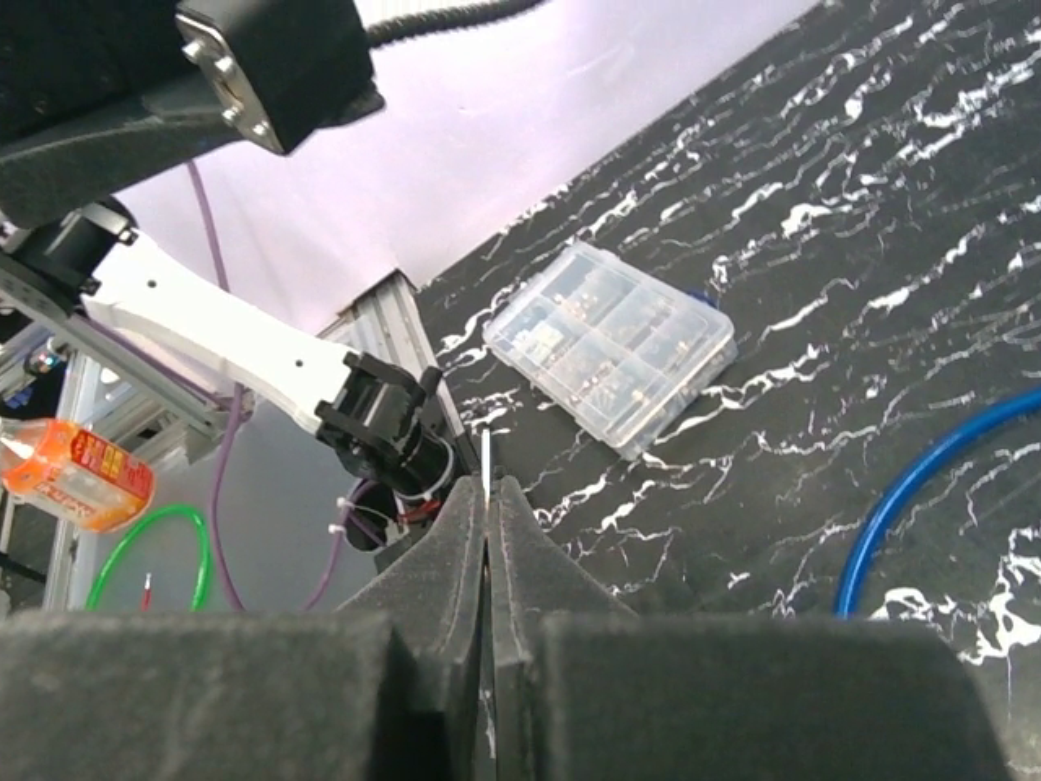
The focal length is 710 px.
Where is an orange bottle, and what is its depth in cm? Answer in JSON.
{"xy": [67, 472], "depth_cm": 78.6}
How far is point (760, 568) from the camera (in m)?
0.465
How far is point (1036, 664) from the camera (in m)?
0.366
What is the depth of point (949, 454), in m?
0.441
